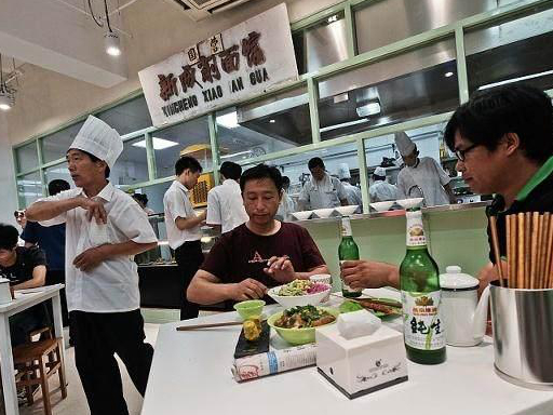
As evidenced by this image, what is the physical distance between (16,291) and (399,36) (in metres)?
3.67

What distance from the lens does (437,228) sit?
2756 millimetres

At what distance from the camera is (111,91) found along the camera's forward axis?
507cm

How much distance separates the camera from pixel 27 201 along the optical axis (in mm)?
6872

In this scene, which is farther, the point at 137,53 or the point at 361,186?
the point at 137,53

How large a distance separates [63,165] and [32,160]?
101 cm

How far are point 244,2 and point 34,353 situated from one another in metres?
3.58

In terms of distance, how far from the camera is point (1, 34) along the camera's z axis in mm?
3517

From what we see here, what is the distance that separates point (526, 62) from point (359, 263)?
2.54m

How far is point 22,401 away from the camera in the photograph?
253 cm

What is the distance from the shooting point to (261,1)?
3661mm

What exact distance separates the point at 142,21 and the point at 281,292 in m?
4.70

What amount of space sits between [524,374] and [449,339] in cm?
20

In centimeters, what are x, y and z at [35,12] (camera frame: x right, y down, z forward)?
(-256, -207, 381)

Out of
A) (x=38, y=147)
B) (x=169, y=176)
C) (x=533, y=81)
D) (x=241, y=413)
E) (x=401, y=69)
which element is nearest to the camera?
(x=241, y=413)

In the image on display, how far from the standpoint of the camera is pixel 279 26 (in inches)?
133

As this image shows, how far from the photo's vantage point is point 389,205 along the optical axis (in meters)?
2.85

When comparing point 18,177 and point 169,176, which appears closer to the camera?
point 169,176

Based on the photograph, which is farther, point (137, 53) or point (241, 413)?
point (137, 53)

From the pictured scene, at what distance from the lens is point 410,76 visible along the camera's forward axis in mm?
3053

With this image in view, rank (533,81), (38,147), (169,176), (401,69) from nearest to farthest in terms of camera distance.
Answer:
(533,81)
(401,69)
(169,176)
(38,147)

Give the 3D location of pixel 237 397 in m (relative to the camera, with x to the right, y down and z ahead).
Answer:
(-0.08, 0.38, 0.71)

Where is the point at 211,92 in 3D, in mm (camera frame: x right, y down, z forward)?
(-727, -1284, 3964)
